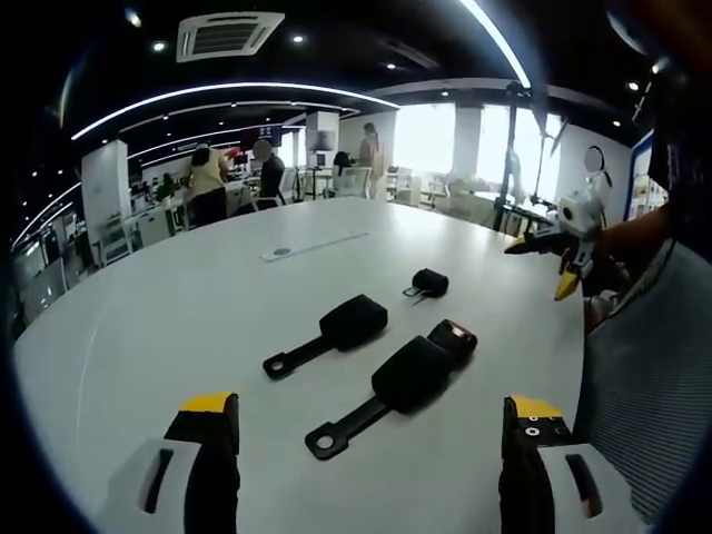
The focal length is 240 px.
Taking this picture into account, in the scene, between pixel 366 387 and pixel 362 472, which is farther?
pixel 366 387

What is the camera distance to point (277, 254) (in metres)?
0.48

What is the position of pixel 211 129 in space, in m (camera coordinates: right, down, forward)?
(-3.919, -3.929, 4.042)

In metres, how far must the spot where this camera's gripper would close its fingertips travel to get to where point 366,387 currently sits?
0.10

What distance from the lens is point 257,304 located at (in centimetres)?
31.9

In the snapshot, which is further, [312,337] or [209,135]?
[209,135]

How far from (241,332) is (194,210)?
7.536 feet

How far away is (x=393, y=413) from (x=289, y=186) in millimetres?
2687

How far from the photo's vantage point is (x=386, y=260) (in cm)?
46.4

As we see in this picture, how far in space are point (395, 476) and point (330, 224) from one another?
2.126ft

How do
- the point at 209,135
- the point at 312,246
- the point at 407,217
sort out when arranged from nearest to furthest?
the point at 312,246
the point at 407,217
the point at 209,135

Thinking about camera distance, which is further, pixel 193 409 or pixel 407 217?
pixel 407 217

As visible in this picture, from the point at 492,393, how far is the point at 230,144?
682.2 cm

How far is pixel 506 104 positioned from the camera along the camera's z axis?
254.4cm

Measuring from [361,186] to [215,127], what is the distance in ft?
15.90

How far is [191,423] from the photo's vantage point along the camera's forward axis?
61 millimetres

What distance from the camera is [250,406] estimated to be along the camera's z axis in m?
0.18

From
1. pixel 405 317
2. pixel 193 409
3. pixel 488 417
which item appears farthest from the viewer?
pixel 405 317

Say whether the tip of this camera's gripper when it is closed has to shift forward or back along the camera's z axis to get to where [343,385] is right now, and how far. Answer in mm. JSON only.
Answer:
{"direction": "forward", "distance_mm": 96}

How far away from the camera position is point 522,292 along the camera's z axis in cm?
37.6

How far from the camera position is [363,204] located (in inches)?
38.28

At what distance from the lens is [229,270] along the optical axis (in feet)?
1.34

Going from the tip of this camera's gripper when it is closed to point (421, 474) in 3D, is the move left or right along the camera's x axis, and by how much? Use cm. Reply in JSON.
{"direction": "right", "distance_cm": 3.9}

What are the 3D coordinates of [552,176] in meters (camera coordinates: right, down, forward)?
(2.702, -1.571, 2.356)

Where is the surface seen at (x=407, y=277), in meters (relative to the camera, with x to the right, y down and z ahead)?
(0.072, -0.012, 0.406)

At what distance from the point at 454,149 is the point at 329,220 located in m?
3.98

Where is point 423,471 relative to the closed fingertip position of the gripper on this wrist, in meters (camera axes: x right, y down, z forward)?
(0.041, 0.086, 0.021)
